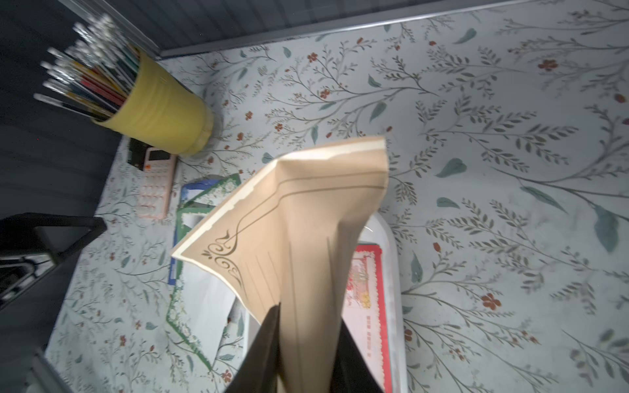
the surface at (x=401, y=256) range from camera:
25.8 centimeters.
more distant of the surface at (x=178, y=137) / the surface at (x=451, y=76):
The surface at (x=178, y=137).
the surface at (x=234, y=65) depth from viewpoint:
44.8 centimeters.
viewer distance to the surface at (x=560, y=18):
24.7 centimeters.
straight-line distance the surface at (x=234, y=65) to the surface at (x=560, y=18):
47.9 centimeters.
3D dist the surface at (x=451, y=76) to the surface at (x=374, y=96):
9.4 centimeters.
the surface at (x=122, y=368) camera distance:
39.1 centimeters.
